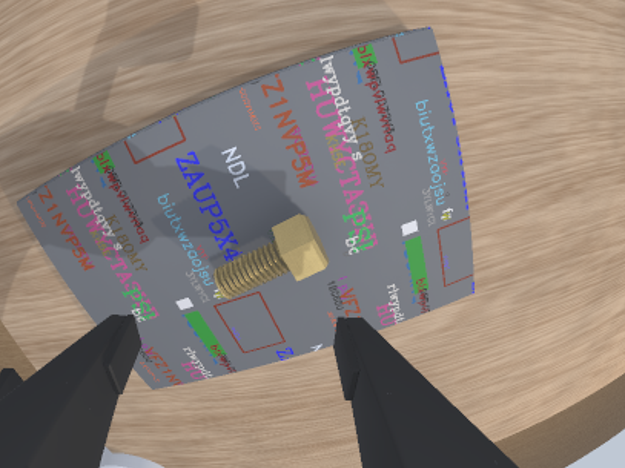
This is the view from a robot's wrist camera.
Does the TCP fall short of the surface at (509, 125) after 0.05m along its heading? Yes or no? yes
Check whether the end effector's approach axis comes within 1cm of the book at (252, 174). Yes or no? no
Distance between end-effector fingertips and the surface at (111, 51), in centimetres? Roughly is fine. ~14cm
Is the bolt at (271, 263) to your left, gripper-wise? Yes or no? no
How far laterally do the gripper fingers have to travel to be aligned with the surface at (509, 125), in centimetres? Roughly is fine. right 15cm
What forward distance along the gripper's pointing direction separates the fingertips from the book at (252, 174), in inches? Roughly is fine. ~3in
